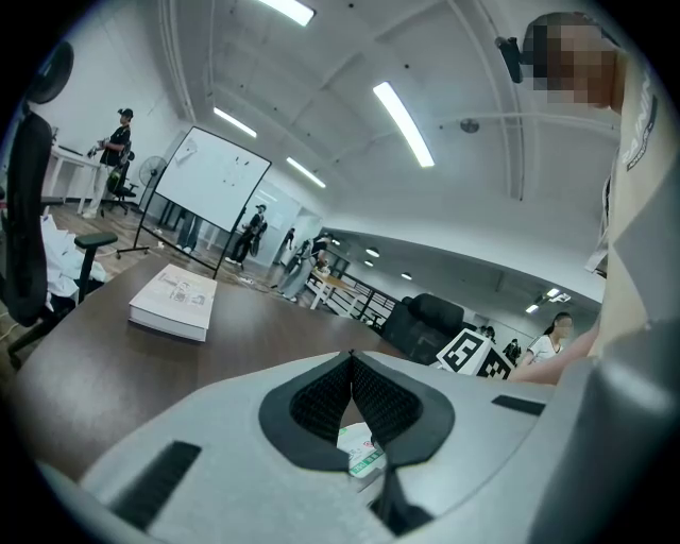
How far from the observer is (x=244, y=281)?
2648mm

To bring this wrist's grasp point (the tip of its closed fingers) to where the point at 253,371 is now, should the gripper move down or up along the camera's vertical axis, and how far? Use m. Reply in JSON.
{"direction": "down", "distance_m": 0.148}

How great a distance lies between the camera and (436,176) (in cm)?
273.9

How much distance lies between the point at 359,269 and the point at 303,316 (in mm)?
4964

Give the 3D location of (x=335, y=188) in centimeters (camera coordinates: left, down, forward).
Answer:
(33.9, -280.9, 499.3)

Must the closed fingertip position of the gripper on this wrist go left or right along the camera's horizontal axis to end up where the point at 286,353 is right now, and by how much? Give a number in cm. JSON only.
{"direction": "left", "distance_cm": 16.6}

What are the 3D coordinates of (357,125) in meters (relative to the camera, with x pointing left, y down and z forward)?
(-0.239, -2.913, 2.525)

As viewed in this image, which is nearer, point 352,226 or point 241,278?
point 241,278

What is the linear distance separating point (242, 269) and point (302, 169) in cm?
282.2

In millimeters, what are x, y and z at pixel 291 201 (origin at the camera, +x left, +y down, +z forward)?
(1649, -2193, 4560)

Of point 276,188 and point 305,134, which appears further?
point 276,188

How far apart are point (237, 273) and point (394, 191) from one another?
4.053m

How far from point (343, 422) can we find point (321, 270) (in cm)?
292.4

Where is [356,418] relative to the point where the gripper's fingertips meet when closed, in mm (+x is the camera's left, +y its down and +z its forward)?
(-15, 257, 163)

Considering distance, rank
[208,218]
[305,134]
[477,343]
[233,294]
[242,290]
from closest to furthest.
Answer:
[477,343], [233,294], [242,290], [208,218], [305,134]

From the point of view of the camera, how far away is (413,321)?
93.2 cm

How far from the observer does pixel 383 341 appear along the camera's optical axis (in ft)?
2.993

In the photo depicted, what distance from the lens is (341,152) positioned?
3.503 meters

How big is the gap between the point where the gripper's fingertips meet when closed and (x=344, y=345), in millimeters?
569

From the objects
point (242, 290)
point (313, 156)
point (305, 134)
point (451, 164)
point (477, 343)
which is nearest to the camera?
point (477, 343)

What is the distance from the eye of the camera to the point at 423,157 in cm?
169.6

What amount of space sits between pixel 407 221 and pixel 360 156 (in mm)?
1979

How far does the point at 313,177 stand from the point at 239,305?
4.218 metres

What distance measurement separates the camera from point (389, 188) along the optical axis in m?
3.888

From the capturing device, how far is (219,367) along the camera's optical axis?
22.7cm

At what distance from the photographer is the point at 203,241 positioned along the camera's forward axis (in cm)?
336.9

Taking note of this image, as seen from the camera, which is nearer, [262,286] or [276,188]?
[262,286]
